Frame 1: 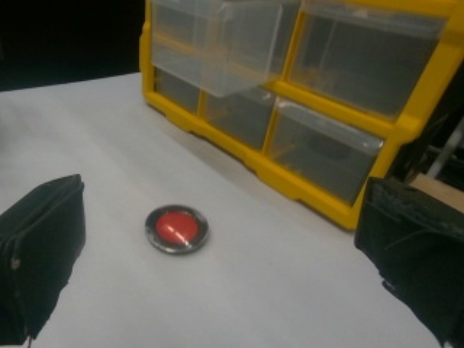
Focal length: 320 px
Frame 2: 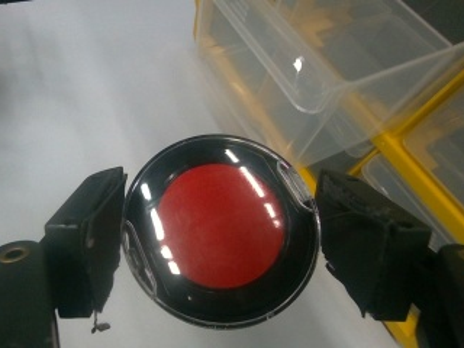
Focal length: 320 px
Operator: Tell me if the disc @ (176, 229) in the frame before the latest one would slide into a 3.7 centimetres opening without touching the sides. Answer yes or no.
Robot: No.
